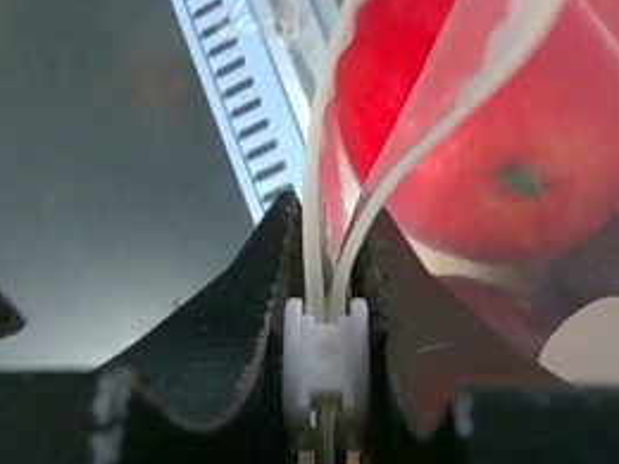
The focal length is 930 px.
From this vantage point, how far off is the point at (172, 220) in centimetres? Return JSON. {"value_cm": 47.7}
Less than 7 centimetres between the lens and the point at (570, 412)? Return JSON. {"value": true}
So how far away from us is the point at (113, 234) in this picture in centimetres? Return JSON. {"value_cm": 49.5}
The point at (263, 165) to the point at (260, 41), how far in centimetres? Return JSON. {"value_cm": 6.0}
If I'm looking through this camera, how far away is the point at (263, 165) in centimetres? Return JSON. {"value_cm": 45.2}
